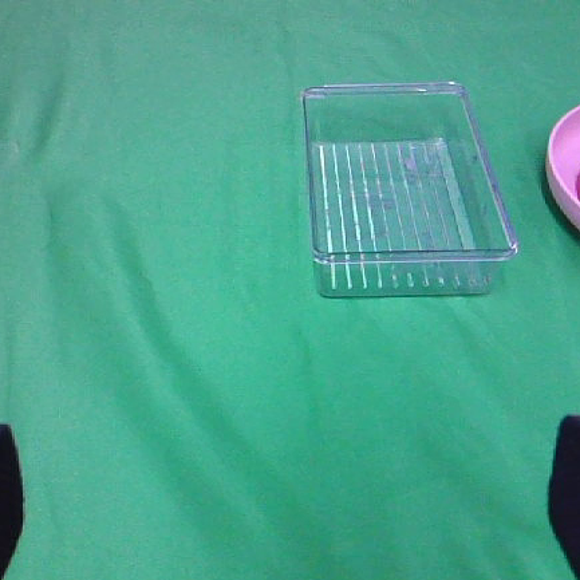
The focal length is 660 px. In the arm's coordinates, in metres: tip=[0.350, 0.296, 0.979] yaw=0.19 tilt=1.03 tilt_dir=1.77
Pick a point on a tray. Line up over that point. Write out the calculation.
Tray: pixel (402, 188)
Going straight down, the gripper lands: below the picture
Gap right in the picture ≈ 0.097 m
Gap up in the picture ≈ 0.349 m
Picture right, in the arm's axes = (cos(yaw), sin(yaw)) = (cos(0.19), sin(0.19)) = (0.982, 0.189)
Picture up, in the arm's axes = (-sin(yaw), cos(yaw)) = (-0.189, 0.982)
Move = gap right × picture right + gap up × picture up = 0.097 × (0.982, 0.189) + 0.349 × (-0.189, 0.982) = (0.029, 0.361) m
Goal = tip + move = (0.350, 0.296) + (0.029, 0.361) = (0.379, 0.657) m
Length of the move = √(0.029² + 0.361²) = 0.362 m
Lined up before the move (within 0.02 m)? 0.362 ≥ 0.02, so no
